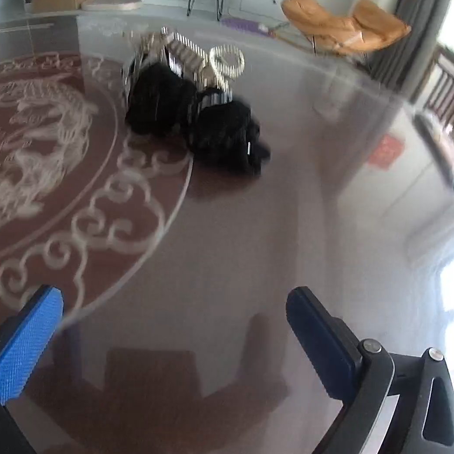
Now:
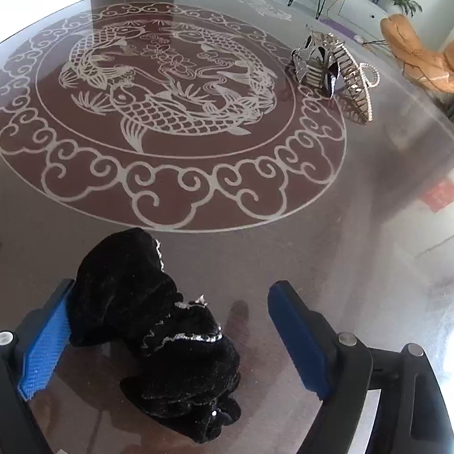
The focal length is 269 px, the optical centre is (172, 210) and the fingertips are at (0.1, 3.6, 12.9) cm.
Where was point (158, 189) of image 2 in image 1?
out of view
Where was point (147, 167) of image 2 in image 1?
out of view
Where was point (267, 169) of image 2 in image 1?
[59, 254]
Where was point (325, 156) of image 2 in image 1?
[150, 202]
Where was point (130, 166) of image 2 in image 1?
out of view
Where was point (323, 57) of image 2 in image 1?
[166, 60]
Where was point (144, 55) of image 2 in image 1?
out of view
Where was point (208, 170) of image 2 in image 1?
out of view
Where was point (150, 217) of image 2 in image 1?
out of view
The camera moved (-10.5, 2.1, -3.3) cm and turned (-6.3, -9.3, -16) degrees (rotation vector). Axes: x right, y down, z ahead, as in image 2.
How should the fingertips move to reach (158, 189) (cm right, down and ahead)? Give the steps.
Same point in image 1: out of view, so can't triangulate
Depth by eye ≈ 16.1 cm
Right of the camera = (x - centre x) · depth / focal length = (158 - 172) · 16.1 / 269 = -0.8 cm
Down from the camera = (y - centre y) · depth / focal length = (189 - 210) · 16.1 / 269 = -1.3 cm
Offset = (right, down, depth) - fingertips = (-0.8, -1.3, 16.1) - (0.1, 3.6, 12.9) = (-0.9, -4.9, 3.2) cm
Between the fingers? no
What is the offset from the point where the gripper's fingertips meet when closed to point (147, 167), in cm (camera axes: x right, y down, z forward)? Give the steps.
Same point in image 1: out of view, so can't triangulate
Depth by eye ≈ 16.8 cm
Right of the camera = (x - centre x) · depth / focal length = (147 - 172) · 16.8 / 269 = -1.6 cm
Down from the camera = (y - centre y) · depth / focal length = (167 - 210) · 16.8 / 269 = -2.7 cm
Offset = (right, down, depth) - fingertips = (-1.6, -2.7, 16.8) - (0.1, 3.6, 12.9) = (-1.7, -6.3, 3.9) cm
Between the fingers? no
